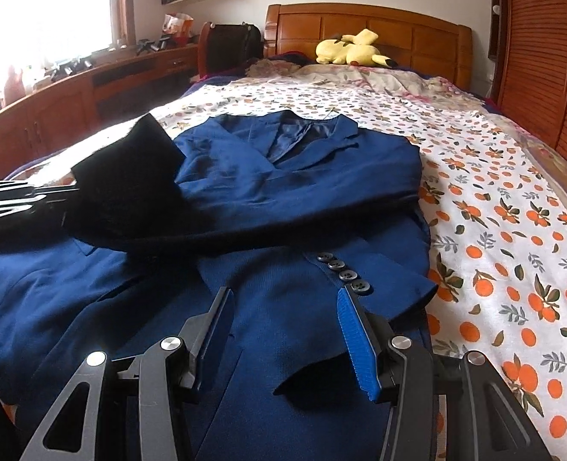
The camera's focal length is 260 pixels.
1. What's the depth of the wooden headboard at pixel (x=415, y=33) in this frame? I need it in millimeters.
1227 millimeters
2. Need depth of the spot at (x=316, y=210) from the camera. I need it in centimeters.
24.0 centimeters
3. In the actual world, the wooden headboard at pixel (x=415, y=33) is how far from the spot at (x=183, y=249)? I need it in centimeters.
194.1 centimeters
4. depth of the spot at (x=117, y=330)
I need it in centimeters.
15.8 centimeters
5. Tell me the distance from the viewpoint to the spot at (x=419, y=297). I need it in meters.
0.159 meters
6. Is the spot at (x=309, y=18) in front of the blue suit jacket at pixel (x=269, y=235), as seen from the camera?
no
